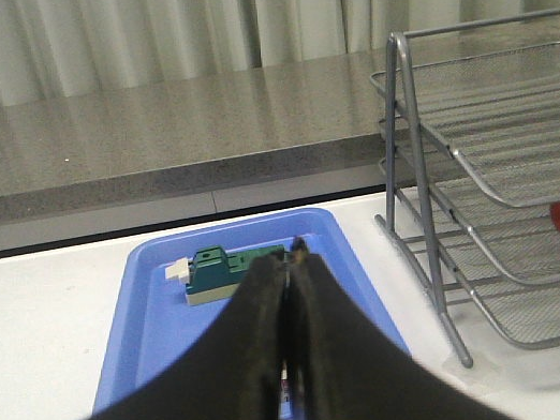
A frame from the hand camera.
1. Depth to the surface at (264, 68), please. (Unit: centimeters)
About 128 cm from the camera.
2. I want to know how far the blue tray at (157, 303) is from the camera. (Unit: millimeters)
607 mm, roughly.
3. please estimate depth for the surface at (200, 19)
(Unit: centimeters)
Around 125 cm.
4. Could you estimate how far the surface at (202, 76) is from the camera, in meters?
That's 1.29 m.
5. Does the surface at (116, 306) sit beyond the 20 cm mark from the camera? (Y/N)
Y
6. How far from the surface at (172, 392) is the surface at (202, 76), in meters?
Approximately 1.29 m.
